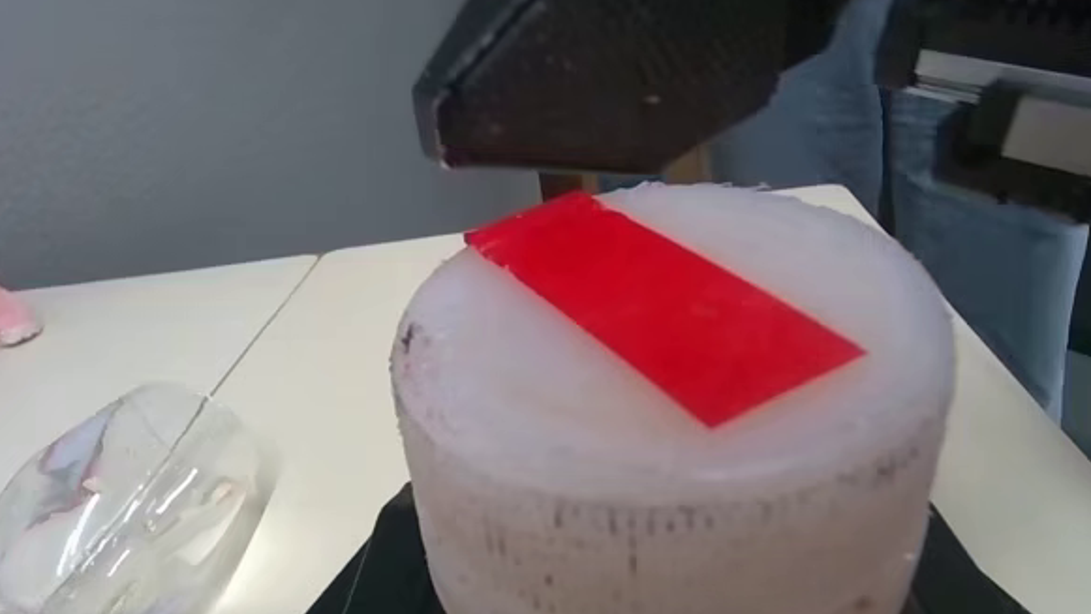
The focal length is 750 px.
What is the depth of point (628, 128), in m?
0.07
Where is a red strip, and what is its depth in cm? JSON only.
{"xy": [716, 340], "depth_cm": 5.7}
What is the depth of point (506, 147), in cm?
6.4
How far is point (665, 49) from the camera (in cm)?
7.3
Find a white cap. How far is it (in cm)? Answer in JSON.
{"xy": [746, 556], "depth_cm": 5.2}
